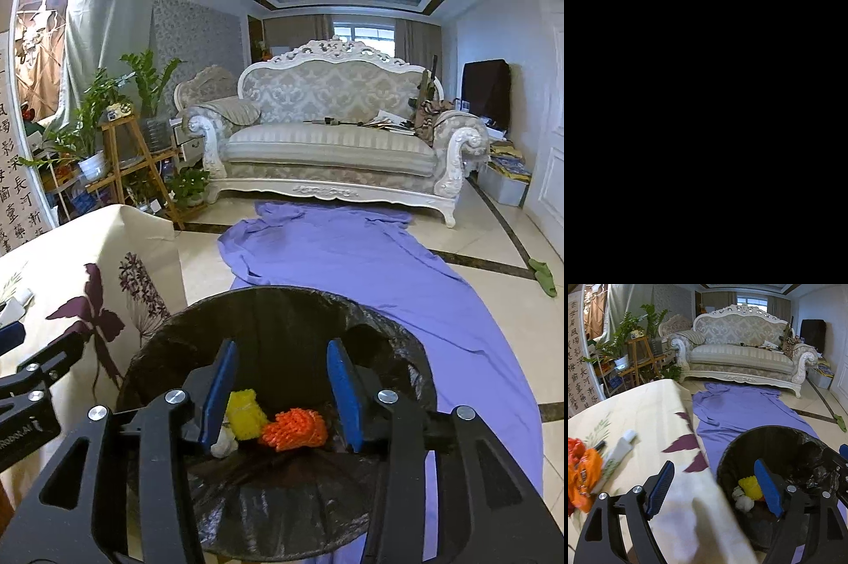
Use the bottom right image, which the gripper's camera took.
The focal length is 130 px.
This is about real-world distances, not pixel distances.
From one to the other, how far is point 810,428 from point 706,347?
1.47 metres

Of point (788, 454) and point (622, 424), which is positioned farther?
point (788, 454)

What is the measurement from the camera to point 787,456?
0.30 meters

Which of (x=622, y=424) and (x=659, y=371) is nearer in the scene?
(x=622, y=424)

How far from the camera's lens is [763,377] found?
1413 millimetres

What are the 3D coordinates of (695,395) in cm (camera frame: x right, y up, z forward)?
(-14.9, 32.7, 147.6)

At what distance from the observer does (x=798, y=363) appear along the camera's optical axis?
115.3 cm

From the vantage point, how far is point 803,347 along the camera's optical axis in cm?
104.7

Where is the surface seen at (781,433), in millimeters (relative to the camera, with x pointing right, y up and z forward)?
(179, -22, 285)

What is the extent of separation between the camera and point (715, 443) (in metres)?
0.97

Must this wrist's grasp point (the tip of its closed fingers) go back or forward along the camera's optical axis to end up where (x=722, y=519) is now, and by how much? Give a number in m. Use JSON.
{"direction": "back", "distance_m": 0.024}

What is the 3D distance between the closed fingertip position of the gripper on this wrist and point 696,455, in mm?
39

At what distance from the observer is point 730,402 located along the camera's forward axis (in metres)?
1.32

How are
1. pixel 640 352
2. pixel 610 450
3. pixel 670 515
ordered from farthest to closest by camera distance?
1. pixel 640 352
2. pixel 610 450
3. pixel 670 515

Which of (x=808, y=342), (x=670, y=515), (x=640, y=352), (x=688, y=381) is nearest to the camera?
(x=670, y=515)

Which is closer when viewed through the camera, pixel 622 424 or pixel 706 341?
pixel 622 424

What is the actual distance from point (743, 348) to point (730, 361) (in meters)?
0.25

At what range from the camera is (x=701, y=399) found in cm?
139.7

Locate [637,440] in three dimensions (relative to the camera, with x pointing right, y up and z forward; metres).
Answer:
(-0.111, -0.026, 0.186)

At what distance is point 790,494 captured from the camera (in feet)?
0.20

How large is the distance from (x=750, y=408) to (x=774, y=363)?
2.035 ft

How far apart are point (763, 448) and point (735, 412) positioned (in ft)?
3.06

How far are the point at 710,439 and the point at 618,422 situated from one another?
0.81 metres

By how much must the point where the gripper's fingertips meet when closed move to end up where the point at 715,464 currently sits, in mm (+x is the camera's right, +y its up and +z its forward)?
(39, -229, 714)

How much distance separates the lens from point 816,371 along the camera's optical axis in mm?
1666

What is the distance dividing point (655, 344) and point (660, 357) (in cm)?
15.5

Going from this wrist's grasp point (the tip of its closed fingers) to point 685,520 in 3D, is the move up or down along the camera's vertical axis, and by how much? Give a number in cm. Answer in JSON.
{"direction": "down", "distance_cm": 5.5}
